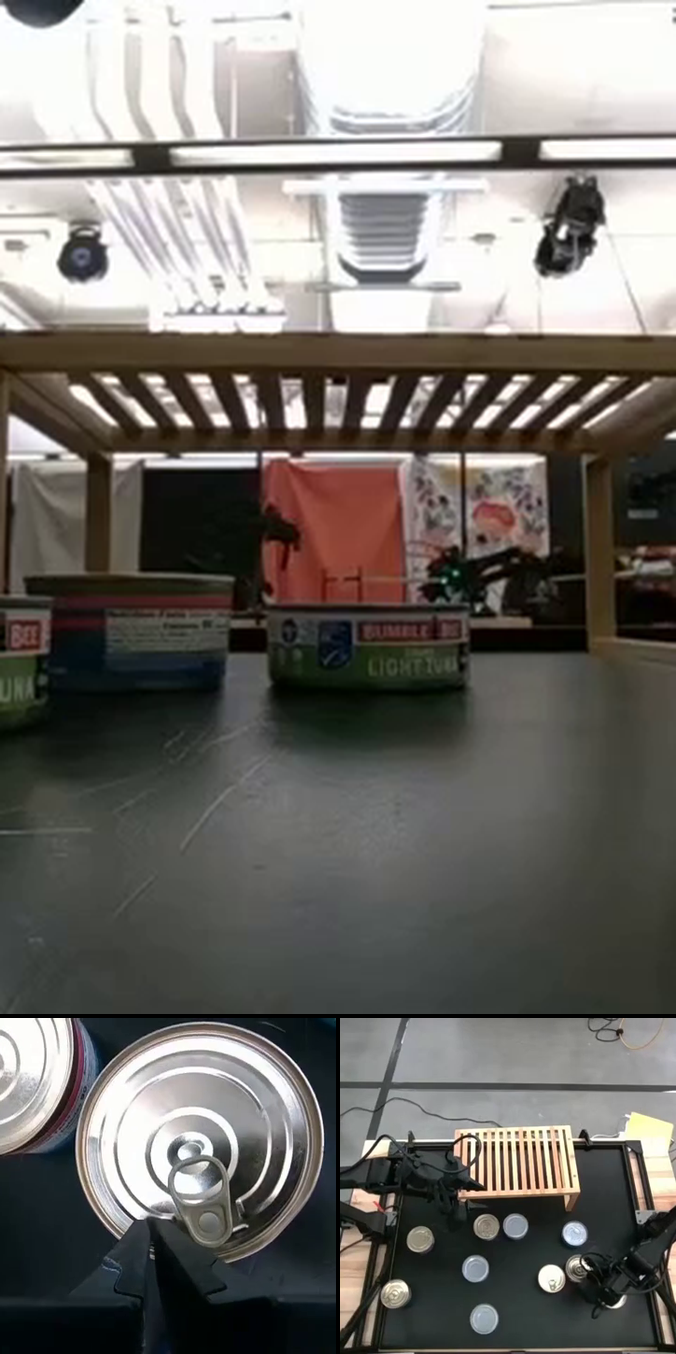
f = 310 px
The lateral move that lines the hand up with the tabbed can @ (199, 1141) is 19mm to the right.
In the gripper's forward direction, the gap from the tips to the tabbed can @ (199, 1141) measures 27mm.
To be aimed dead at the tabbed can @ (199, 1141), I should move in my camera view up.
